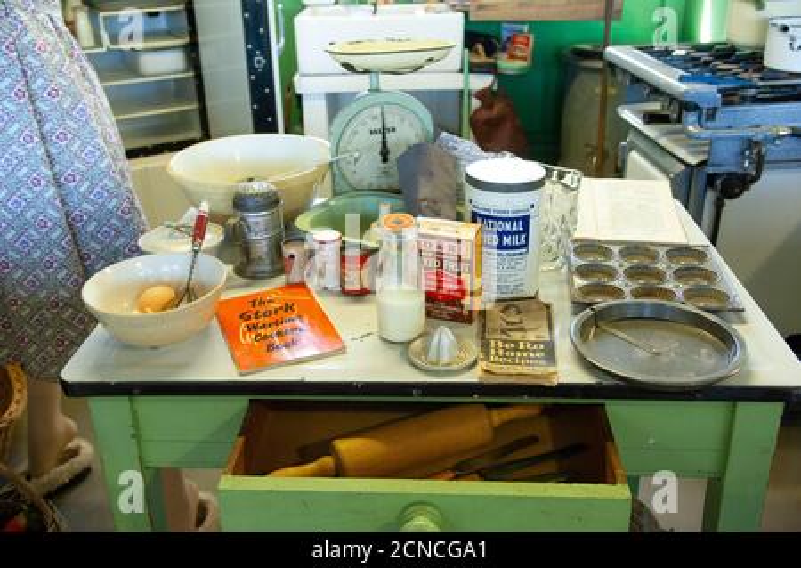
- farther object (the kitchen scale | the bowl of eggs at column 155, row 298): kitchen scale
- estimated depth of the wooden rolling pin (feet): 5
- the large white mixing bowl at column 250, row 164 tip-to-tip length (feet): 1
- distance from the large white mixing bowl at column 250, row 164 to the wooden rolling pin at column 412, row 440 (feet): 2
- the bun tin tray depth value (feet): 6
